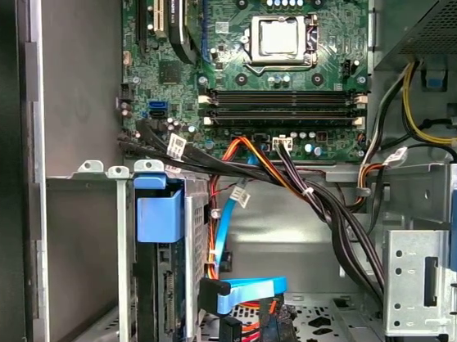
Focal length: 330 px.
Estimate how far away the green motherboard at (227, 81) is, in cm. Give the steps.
Physical size ~ 24.3 cm
Opposite edges: (123, 81), (368, 81)
Size in the image = 368 - 123 = 245 px
Depth = focal length * physical size / size in the image = 330 * 24.3 / 245 = 32.7 cm
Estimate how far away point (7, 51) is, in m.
0.168
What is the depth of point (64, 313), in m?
0.226
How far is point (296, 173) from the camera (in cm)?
27.3
